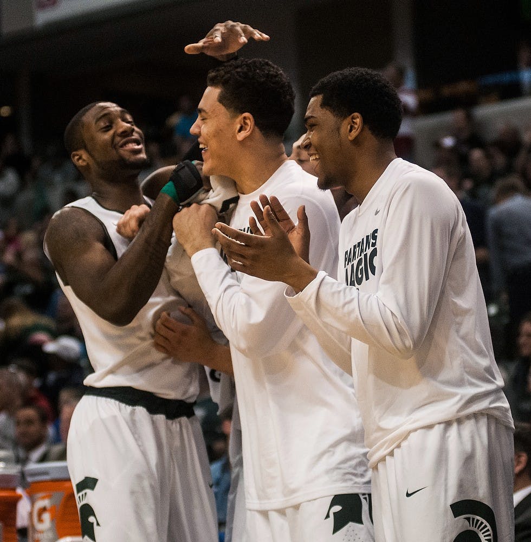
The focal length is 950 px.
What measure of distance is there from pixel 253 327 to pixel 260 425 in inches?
15.6

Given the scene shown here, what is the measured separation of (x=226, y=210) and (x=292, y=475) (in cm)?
105

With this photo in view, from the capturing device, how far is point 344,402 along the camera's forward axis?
3.28 m

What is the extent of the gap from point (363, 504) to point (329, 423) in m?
0.29

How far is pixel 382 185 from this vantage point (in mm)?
2855

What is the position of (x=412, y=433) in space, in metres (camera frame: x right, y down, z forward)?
(0.41, 0.46, 2.66)

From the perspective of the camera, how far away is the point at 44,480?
14.6ft

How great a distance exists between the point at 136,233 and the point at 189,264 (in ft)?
0.80

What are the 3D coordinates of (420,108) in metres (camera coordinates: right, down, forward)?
(2.26, -2.37, 13.77)

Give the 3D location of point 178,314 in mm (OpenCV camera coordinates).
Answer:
(-351, 174, 3828)

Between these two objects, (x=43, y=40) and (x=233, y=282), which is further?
(x=43, y=40)

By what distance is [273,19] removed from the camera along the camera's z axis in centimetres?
1509

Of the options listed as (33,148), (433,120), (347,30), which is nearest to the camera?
(433,120)

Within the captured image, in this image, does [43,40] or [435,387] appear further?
[43,40]

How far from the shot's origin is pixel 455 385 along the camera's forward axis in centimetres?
265

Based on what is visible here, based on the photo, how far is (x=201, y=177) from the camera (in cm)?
370

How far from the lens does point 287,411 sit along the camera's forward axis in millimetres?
3309

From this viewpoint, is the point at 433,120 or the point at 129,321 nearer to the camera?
the point at 129,321

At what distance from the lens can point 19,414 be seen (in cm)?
838

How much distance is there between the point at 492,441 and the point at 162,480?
1.48 meters

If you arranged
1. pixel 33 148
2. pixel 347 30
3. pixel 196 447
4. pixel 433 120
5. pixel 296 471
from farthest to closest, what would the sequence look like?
1. pixel 33 148
2. pixel 347 30
3. pixel 433 120
4. pixel 196 447
5. pixel 296 471

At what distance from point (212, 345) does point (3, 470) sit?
1310mm

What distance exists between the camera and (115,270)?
3.53 meters
